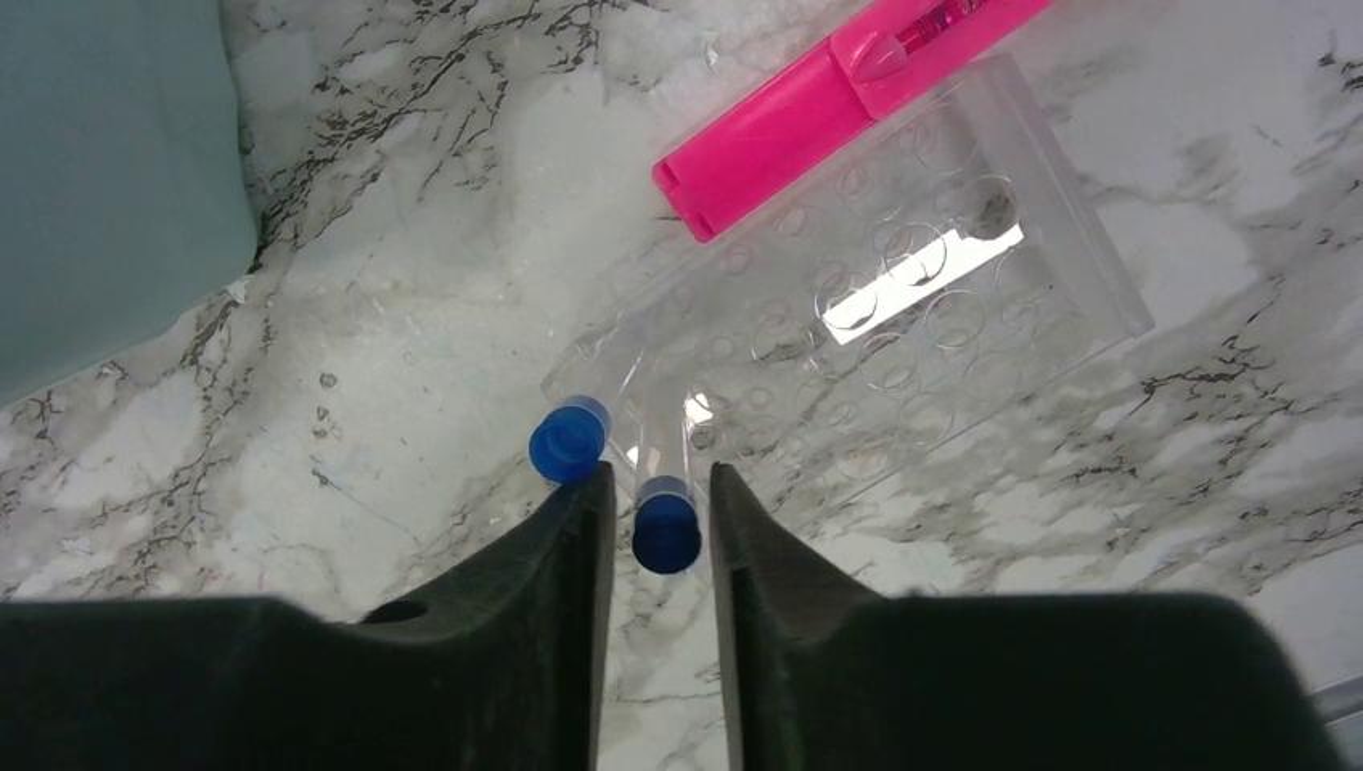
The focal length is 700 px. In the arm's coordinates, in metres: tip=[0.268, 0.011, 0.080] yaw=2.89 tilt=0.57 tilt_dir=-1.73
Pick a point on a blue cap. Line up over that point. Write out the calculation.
Blue cap: at (574, 426)
Going straight down, the gripper lands at: (660, 477)
Offset right in the image ≈ -0.015 m
Offset up in the image ≈ 0.017 m
Image right, in the arm's axes = (cos(yaw), sin(yaw)) = (cos(2.89), sin(2.89)) = (-0.969, 0.249)
Image up, in the arm's axes = (-sin(yaw), cos(yaw)) = (-0.249, -0.969)
Move = offset right · image right + offset up · image up = -0.015 · (-0.969, 0.249) + 0.017 · (-0.249, -0.969) = (0.010, -0.020) m
Goal = tip + move = (0.268, 0.011) + (0.010, -0.020) = (0.278, -0.009) m
Length of the move = √(0.010² + (-0.020)²) = 0.022 m
Lined up already (within 0.02 m)? 0.022 ≥ 0.02, so no
